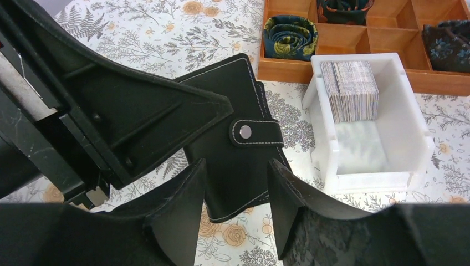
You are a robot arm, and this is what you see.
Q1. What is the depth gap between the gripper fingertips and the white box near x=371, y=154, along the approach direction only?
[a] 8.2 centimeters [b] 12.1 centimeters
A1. b

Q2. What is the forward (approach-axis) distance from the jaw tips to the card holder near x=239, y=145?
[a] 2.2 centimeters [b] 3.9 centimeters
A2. a

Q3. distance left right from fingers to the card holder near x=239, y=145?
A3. 0.2 centimeters to the right

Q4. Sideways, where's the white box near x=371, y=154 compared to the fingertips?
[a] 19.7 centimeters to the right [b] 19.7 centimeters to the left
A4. a

